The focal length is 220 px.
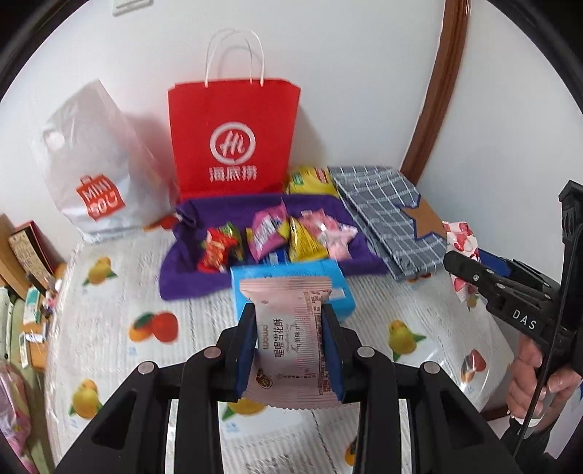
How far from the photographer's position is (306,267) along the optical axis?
1.021 feet

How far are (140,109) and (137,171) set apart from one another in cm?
17.9

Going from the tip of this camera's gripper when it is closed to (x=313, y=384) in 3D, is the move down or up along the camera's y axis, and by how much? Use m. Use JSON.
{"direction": "down", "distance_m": 0.028}

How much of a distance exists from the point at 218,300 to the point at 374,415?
0.31 m

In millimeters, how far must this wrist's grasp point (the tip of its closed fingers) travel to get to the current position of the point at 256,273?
167

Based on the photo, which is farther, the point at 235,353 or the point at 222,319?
the point at 222,319

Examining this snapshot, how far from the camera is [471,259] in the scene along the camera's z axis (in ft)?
0.45

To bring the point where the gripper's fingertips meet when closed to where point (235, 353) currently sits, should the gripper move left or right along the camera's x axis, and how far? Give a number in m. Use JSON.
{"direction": "left", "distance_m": 0.019}

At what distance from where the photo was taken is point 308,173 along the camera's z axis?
0.54m

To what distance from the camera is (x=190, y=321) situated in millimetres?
292

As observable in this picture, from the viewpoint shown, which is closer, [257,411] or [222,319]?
[257,411]

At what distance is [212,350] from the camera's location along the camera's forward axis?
76 millimetres

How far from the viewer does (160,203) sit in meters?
0.41

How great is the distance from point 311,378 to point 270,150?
16.06 inches

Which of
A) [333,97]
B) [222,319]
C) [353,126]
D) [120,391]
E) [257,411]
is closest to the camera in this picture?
[120,391]

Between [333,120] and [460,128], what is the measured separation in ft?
1.31

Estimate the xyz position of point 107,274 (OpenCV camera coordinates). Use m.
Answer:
(-0.333, 0.040, 0.314)

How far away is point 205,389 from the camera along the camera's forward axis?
0.06 metres

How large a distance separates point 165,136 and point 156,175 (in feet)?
0.38

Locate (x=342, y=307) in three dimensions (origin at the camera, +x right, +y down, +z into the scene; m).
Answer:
(0.071, 0.071, 0.279)

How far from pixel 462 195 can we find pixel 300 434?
0.70m

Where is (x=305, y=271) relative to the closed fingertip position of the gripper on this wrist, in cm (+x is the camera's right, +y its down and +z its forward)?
(2.5, -1.0, 17.6)

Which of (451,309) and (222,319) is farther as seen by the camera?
(451,309)

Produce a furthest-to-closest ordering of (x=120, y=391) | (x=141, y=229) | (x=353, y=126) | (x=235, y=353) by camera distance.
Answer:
(x=353, y=126), (x=141, y=229), (x=235, y=353), (x=120, y=391)

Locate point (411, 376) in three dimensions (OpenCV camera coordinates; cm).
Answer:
(4.6, 4.6, 6.4)

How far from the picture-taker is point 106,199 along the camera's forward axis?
0.31m

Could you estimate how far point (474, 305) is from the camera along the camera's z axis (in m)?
0.37
